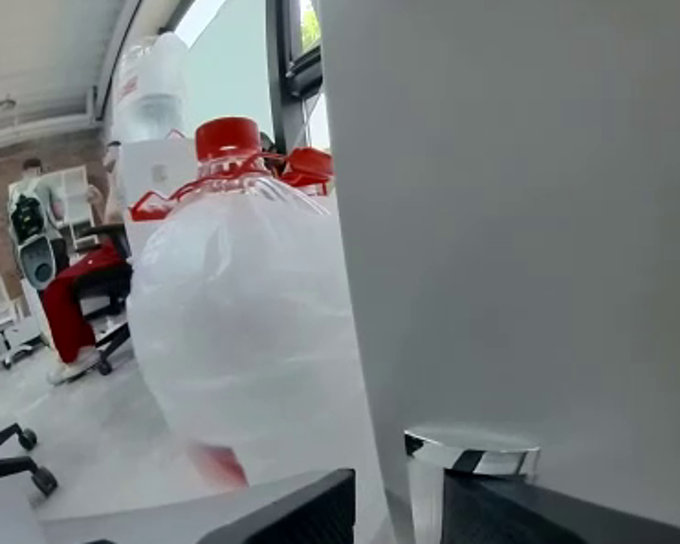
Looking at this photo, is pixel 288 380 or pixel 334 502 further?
pixel 288 380

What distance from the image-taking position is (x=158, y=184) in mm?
963

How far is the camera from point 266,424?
20.7 cm

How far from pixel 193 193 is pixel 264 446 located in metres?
0.235

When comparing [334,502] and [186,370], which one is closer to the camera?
[334,502]

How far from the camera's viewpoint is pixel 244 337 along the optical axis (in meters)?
0.205

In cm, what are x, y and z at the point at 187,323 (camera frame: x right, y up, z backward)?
(-12.0, -3.6, -21.0)

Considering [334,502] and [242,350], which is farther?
[242,350]

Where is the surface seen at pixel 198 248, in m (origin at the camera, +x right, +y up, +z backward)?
(-0.112, 0.021, -0.221)

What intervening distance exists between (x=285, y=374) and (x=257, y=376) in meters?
0.021

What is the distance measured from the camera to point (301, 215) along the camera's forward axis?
9.44 inches

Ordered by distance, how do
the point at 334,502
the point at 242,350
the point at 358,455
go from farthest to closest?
the point at 358,455 → the point at 242,350 → the point at 334,502

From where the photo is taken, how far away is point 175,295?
0.708 ft

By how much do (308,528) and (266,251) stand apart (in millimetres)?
188

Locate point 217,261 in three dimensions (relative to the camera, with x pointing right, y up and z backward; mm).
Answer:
(-94, 10, -216)

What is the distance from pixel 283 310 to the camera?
21.2 centimetres

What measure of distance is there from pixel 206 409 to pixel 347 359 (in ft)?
0.408

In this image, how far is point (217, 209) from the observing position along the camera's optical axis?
0.771ft

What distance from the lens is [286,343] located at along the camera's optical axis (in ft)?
0.693

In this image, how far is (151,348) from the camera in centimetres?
21.9

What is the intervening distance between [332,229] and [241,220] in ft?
0.244

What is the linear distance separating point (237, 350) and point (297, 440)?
0.094 metres

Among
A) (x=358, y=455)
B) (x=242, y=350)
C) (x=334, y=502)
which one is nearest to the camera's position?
(x=334, y=502)
